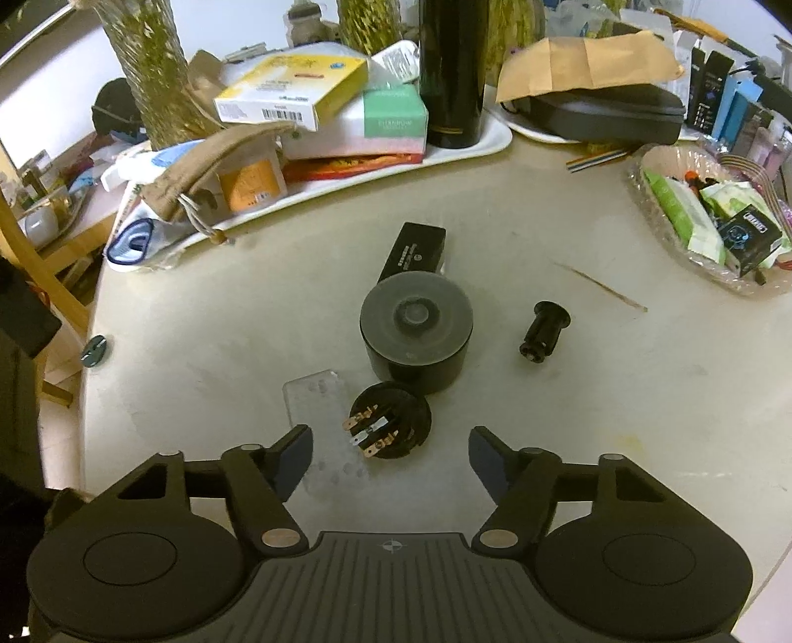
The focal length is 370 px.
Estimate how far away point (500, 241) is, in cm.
26.7
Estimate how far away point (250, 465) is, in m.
0.08
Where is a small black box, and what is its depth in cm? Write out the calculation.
Pixel: (419, 244)
Opposite edges: (391, 250), (440, 261)
Span in the image = sqrt((440 - 391)**2 + (261 - 250)**2) = 50 px
True span ~ 3.4 cm
Distance = focal length * true span / span in the image = 370 * 3.4 / 50 = 25.2 cm
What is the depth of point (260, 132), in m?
0.23
